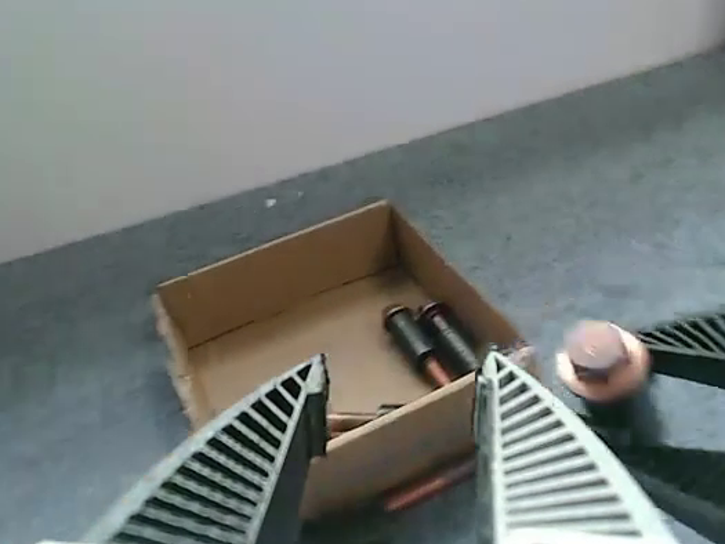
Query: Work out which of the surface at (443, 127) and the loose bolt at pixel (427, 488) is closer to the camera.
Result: The loose bolt at pixel (427, 488)
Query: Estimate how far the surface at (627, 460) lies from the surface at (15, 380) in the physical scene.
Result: 37.4 centimeters
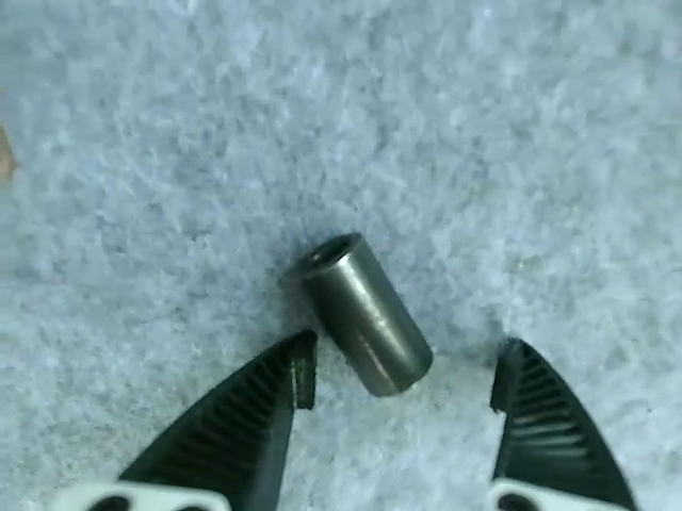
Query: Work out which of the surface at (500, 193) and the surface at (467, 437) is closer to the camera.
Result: The surface at (500, 193)
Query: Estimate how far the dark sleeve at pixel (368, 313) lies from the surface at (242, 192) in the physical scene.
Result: 3.8 centimeters
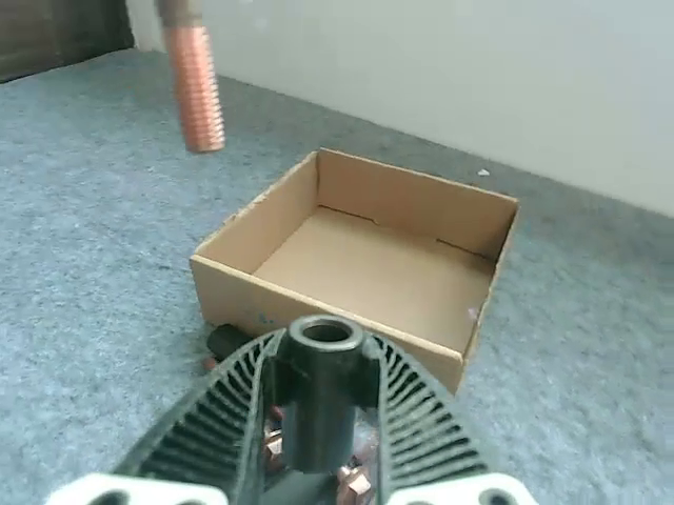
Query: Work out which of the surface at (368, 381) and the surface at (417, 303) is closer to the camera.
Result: The surface at (368, 381)
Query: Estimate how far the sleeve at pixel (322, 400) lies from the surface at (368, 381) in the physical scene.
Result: 1.1 centimeters
